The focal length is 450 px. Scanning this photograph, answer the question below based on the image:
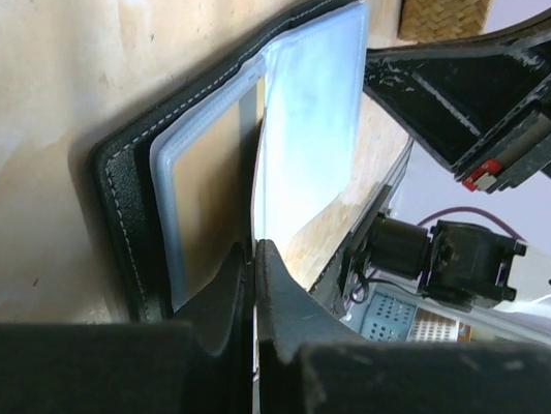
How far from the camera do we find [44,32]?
0.241 feet

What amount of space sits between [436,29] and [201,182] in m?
0.291

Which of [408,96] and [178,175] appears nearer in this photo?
[178,175]

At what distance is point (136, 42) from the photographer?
9.5cm

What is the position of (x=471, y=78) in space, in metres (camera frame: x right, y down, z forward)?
(0.097, -0.064, 0.223)

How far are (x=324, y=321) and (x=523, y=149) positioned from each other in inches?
6.88

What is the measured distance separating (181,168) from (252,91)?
4.3 centimetres

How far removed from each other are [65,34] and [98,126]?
0.80 inches

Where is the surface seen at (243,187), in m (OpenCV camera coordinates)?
(-0.012, -0.007, 0.164)

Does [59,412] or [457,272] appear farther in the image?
[457,272]

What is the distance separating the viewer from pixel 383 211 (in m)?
0.562

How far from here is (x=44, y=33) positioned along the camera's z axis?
7.3cm

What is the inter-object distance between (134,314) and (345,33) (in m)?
0.139

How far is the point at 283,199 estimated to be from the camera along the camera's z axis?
0.192 m

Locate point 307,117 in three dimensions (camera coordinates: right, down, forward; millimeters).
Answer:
(13, -37, 185)

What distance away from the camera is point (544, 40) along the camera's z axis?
0.644 feet

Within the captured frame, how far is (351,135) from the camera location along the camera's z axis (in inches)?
8.90

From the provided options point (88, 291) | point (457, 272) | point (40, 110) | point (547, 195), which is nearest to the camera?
point (40, 110)

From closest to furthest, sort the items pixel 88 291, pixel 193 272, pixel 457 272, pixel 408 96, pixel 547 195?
1. pixel 88 291
2. pixel 193 272
3. pixel 408 96
4. pixel 457 272
5. pixel 547 195

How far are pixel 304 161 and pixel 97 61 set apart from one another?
12.1cm

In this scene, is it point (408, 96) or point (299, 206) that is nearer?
point (299, 206)

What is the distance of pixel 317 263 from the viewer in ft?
1.157

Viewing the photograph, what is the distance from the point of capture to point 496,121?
224mm
